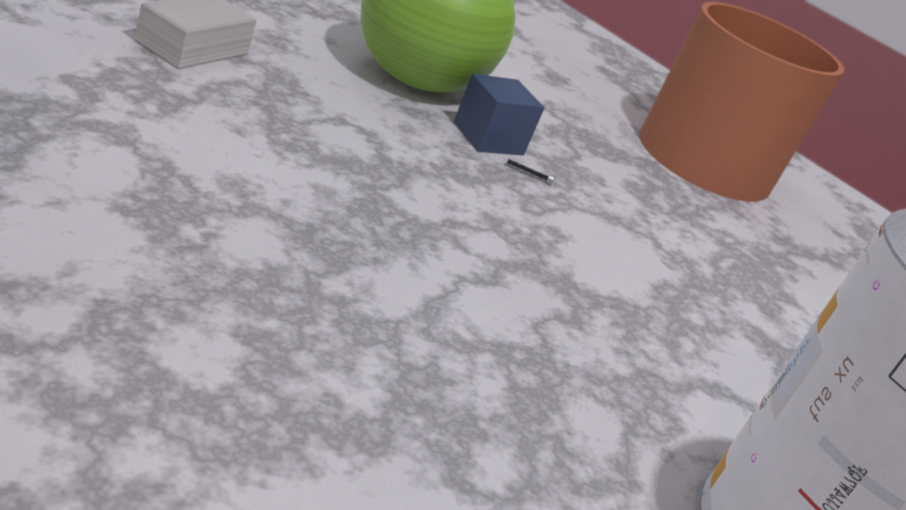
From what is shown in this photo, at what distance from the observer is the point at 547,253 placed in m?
0.401

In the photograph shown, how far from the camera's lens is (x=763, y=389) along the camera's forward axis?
373mm

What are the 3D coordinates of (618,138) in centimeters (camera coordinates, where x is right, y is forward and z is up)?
(9.0, 53.3, 6.3)

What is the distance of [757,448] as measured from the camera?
0.899 feet

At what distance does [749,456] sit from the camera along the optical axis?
0.277m

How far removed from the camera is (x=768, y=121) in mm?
493

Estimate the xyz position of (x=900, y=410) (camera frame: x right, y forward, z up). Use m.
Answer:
(0.107, 0.234, -0.037)

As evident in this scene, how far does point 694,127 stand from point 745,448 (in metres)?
0.259

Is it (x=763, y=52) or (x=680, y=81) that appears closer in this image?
(x=763, y=52)

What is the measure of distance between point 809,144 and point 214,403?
114.44 inches

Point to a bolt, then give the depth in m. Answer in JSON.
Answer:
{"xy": [532, 171], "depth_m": 0.454}

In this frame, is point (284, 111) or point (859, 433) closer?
point (859, 433)

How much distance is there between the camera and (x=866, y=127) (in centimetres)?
328.3

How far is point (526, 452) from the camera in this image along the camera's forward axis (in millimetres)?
297

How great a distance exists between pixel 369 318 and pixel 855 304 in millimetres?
151

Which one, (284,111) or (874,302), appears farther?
(284,111)

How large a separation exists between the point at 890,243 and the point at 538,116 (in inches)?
9.28

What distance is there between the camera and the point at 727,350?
38.8cm

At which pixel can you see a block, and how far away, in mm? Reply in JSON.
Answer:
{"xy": [194, 30], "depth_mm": 417}
